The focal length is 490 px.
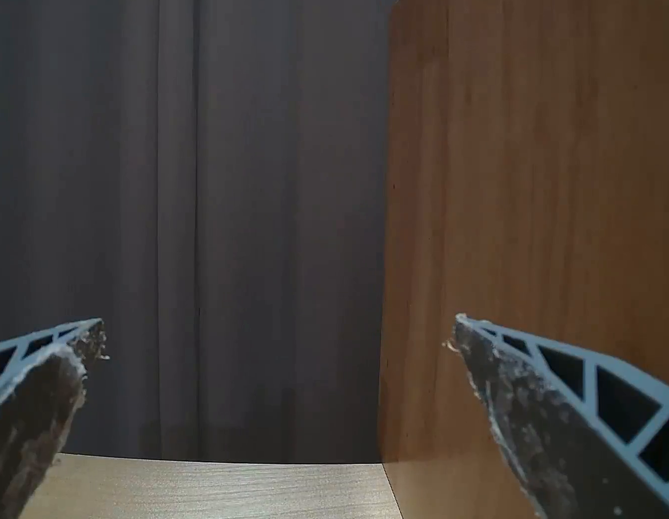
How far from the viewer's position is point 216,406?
3.210 ft

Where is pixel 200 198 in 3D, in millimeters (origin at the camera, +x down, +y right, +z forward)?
(-114, -259, 921)

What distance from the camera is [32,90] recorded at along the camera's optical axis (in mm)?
827

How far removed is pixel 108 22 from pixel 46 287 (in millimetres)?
536

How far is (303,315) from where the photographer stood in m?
0.968

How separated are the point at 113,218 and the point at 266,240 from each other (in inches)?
11.84

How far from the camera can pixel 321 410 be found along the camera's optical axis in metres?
1.003

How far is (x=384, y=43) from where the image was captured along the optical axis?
0.915 m

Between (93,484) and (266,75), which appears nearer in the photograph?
(93,484)

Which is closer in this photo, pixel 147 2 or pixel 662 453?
pixel 662 453

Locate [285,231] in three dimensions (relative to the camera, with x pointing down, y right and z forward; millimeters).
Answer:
(-50, -91, 942)

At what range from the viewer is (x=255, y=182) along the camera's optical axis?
921 millimetres

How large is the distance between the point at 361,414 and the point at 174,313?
42.7 centimetres

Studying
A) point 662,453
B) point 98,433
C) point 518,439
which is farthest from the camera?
point 98,433

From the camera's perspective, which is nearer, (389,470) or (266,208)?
(389,470)

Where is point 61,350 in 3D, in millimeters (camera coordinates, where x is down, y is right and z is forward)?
(17, -48, 82)

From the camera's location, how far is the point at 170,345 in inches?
37.05

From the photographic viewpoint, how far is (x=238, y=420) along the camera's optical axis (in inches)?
38.89

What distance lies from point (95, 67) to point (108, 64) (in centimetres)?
2.8

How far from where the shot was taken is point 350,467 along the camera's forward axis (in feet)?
1.399

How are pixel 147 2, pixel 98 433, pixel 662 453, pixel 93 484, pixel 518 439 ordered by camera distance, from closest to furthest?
pixel 662 453, pixel 518 439, pixel 93 484, pixel 147 2, pixel 98 433

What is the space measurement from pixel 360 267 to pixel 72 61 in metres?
0.691

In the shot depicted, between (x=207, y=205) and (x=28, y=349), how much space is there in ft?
2.852
